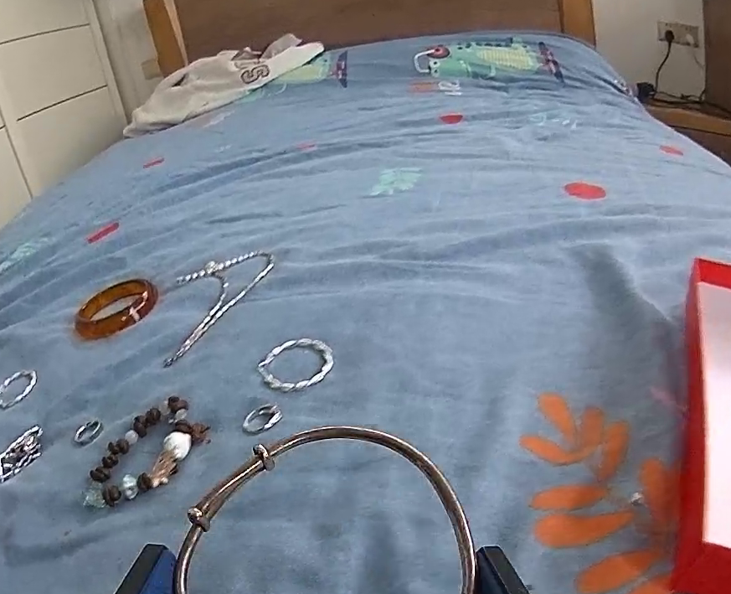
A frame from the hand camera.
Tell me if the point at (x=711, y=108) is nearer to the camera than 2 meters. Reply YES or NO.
YES
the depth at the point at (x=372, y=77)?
1.31 meters
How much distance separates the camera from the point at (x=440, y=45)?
1.33 meters
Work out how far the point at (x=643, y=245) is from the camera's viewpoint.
0.37 meters
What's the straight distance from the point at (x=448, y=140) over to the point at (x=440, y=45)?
0.81 meters
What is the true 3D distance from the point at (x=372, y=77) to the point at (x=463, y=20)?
0.54 meters
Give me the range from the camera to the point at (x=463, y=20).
1.56 meters
